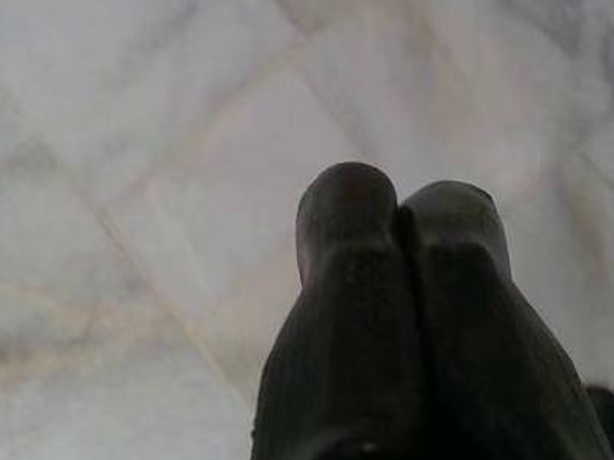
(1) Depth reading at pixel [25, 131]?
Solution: about 26.0 inches
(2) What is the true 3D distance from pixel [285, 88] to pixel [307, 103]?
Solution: about 1.1 inches
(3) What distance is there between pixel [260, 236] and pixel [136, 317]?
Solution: about 5.8 inches
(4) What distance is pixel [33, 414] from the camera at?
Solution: about 25.1 inches
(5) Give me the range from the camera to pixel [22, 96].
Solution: about 26.1 inches
